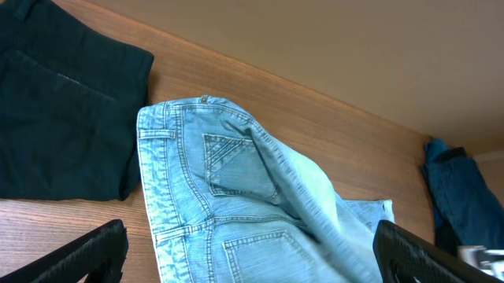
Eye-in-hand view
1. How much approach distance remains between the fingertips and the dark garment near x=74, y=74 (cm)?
29 centimeters
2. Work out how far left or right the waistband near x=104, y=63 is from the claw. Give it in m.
Left 0.22 meters
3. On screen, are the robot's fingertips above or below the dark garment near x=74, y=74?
Below
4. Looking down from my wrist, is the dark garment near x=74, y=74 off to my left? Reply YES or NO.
YES
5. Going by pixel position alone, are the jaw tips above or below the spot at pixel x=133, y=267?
Above
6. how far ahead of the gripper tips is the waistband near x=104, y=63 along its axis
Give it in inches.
13 inches
